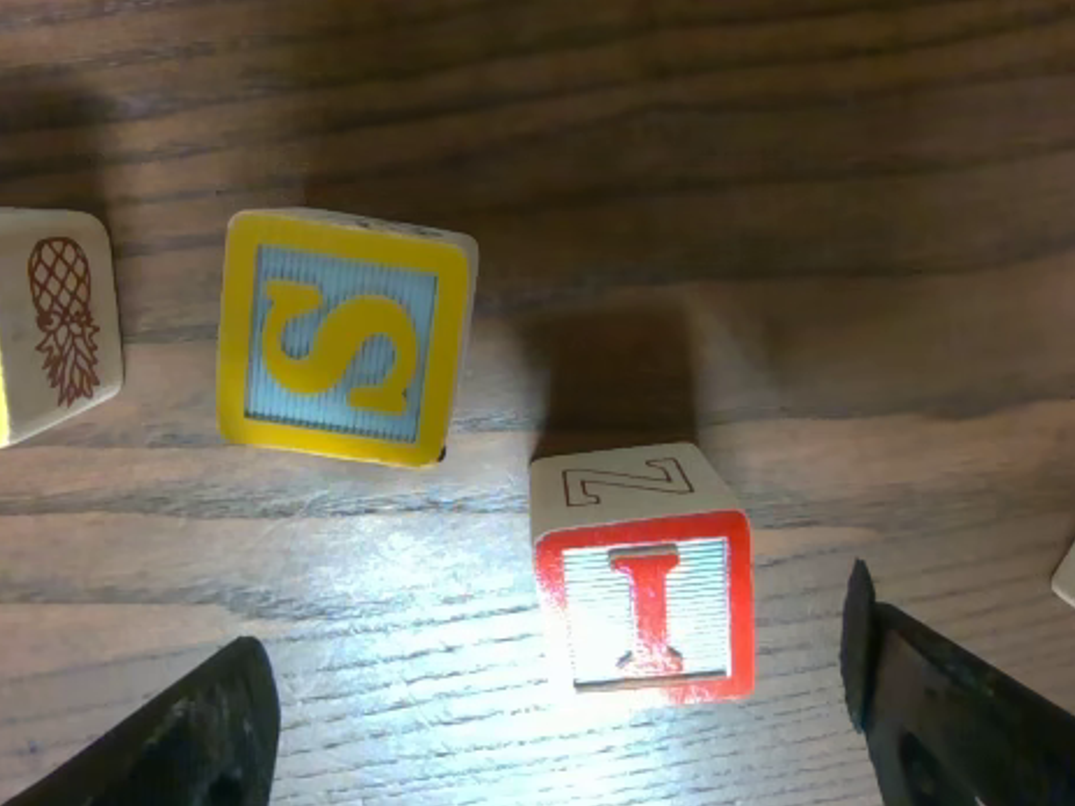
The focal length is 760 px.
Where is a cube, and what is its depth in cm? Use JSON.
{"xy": [347, 307], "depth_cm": 9.5}
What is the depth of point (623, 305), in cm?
12.6
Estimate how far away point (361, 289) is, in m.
0.094
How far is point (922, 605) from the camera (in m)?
0.143
